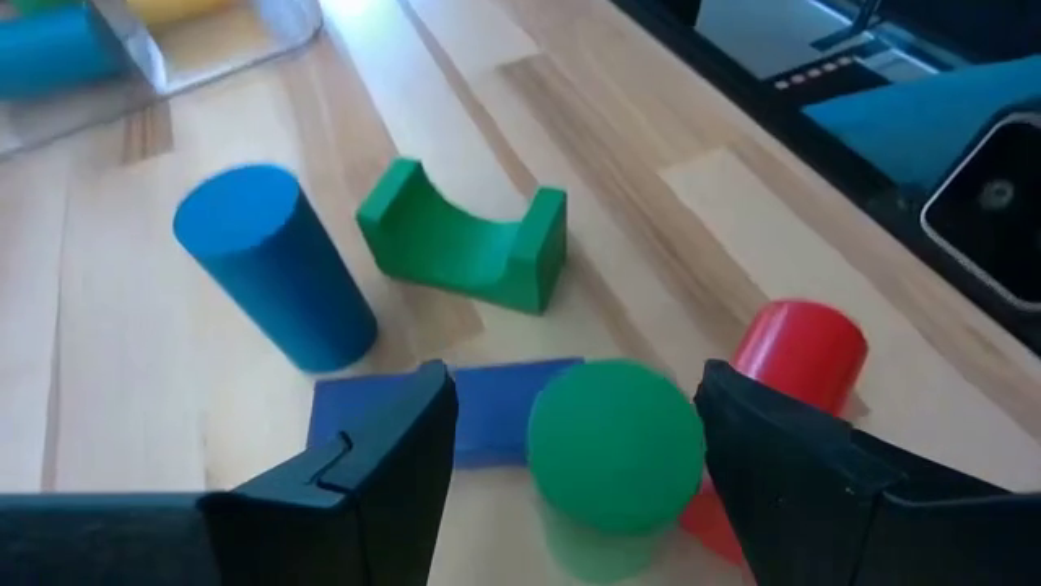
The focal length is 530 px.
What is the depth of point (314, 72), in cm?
26.2
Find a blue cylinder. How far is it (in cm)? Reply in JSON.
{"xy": [248, 227], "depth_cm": 11.8}
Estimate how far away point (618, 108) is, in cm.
23.0
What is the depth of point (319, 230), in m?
0.13
